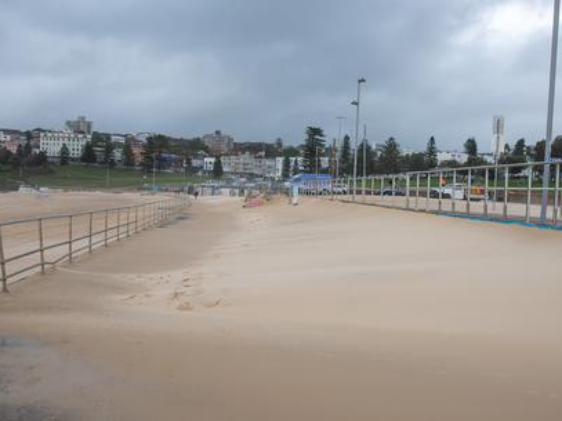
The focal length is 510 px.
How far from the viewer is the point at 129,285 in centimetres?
1011

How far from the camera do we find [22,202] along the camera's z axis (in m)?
64.0

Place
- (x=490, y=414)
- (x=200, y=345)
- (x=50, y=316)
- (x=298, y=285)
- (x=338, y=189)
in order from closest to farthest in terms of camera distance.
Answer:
1. (x=490, y=414)
2. (x=200, y=345)
3. (x=50, y=316)
4. (x=298, y=285)
5. (x=338, y=189)

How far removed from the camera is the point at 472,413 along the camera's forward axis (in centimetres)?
317

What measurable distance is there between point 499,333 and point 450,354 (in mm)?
762

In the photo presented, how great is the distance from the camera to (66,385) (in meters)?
3.94

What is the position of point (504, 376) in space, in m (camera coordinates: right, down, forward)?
(1.67, 1.24, 3.73)

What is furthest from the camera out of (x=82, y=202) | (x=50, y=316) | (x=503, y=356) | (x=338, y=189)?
(x=82, y=202)

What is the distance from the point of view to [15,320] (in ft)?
20.4

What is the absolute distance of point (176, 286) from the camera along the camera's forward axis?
963cm

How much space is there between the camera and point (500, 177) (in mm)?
13979

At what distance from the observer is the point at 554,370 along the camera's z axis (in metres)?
3.76

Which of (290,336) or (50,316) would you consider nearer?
(290,336)

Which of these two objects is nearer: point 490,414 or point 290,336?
point 490,414

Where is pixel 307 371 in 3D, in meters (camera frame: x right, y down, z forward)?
(0.21, 1.26, 4.04)

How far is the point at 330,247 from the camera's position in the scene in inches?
463

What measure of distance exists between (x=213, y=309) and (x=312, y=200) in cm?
2988

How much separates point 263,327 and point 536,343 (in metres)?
2.74

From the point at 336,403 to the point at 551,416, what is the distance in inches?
52.8

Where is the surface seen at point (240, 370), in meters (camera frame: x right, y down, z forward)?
(-0.31, 1.27, 4.15)

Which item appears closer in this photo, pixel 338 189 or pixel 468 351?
pixel 468 351

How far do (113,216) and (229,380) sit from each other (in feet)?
103

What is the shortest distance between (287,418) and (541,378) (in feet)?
6.24
